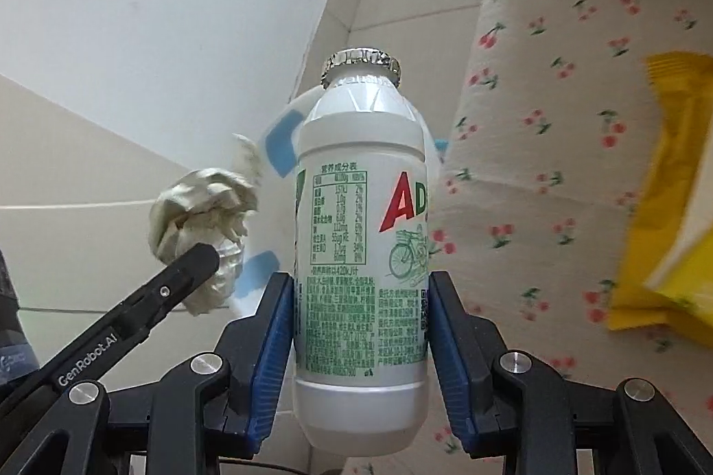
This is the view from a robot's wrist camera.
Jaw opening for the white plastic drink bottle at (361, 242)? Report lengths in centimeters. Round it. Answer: 3
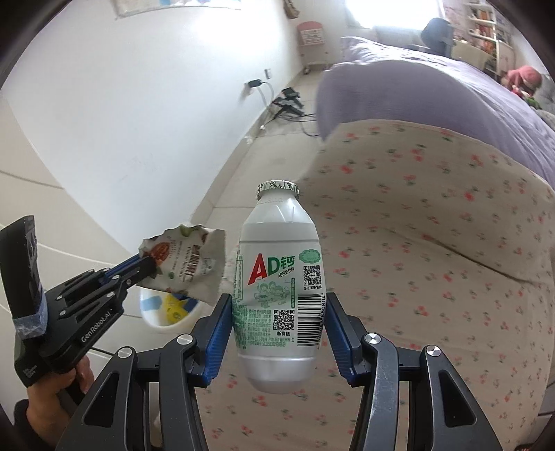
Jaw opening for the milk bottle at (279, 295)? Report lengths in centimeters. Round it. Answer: 5
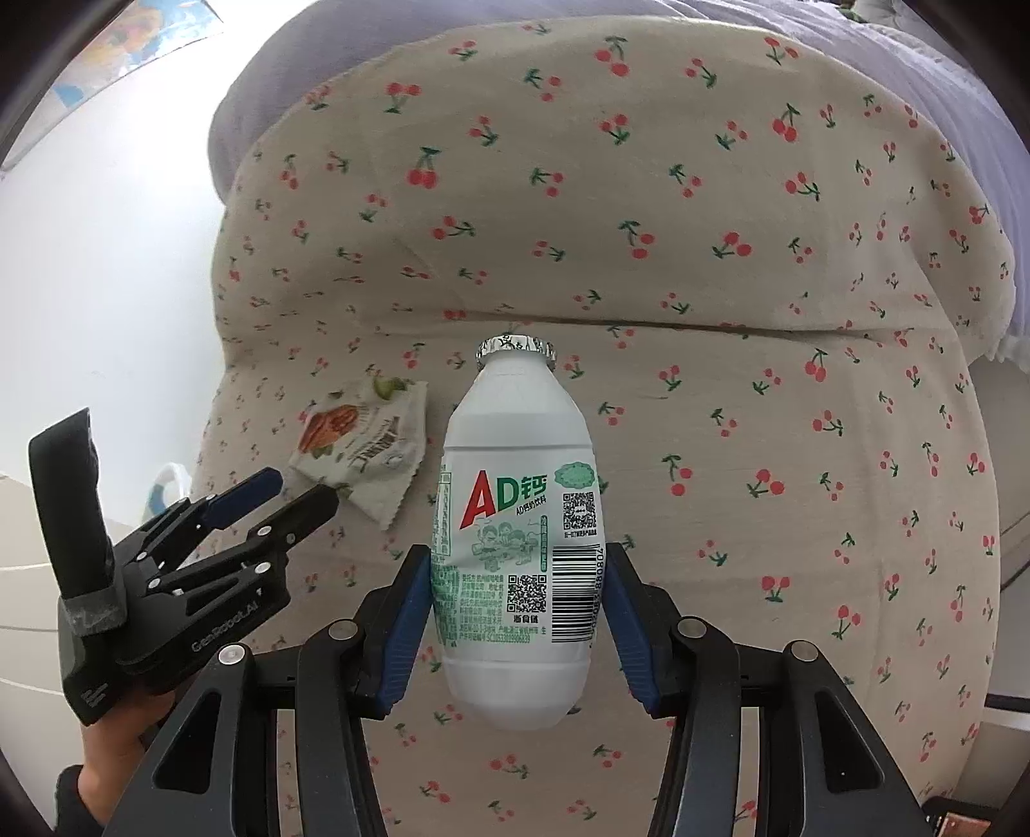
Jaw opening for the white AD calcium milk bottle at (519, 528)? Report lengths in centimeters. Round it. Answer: 5
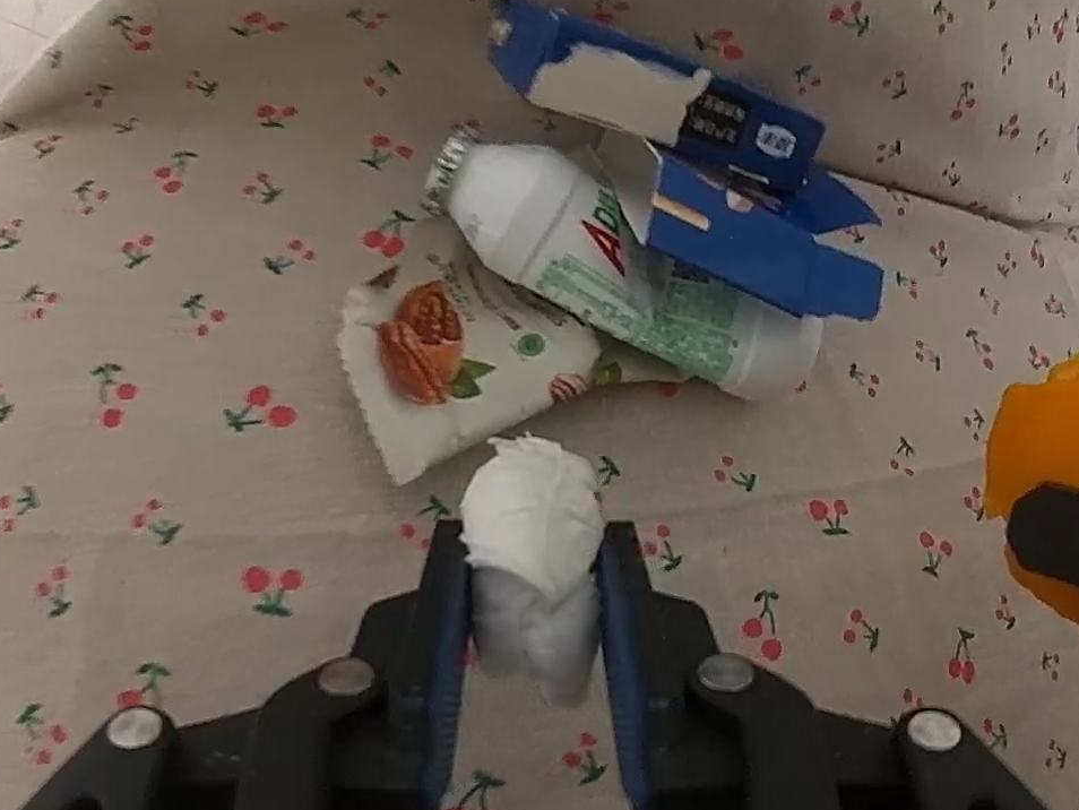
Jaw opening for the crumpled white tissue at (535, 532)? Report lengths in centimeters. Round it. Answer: 2
